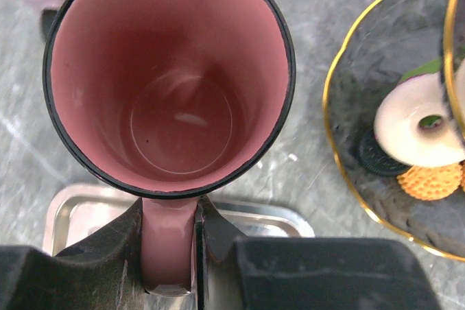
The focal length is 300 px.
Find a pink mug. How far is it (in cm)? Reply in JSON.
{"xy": [169, 71], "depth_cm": 16.2}
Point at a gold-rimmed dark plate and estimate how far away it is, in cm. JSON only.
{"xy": [391, 42], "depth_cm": 27.3}
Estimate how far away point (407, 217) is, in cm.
25.9
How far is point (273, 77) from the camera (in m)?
0.11
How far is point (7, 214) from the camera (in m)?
0.31
